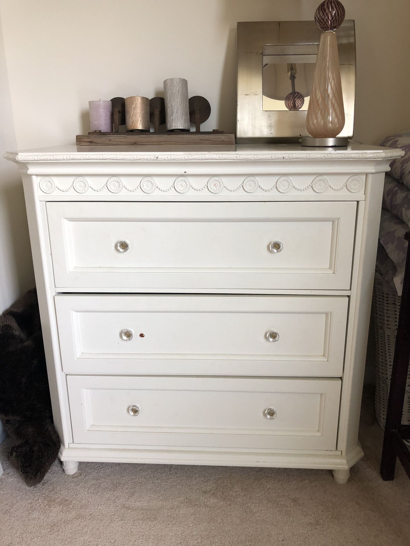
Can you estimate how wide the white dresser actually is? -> Approximately 0.86 meters.
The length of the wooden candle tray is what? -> Approximately 0.44 meters.
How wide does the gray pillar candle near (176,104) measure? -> Approximately 0.07 meters.
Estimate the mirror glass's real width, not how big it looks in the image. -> Approximately 0.20 meters.
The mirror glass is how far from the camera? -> Approximately 1.70 meters.
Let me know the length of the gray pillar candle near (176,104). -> Approximately 0.15 meters.
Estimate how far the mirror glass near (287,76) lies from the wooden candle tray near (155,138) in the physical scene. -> Approximately 0.42 meters.
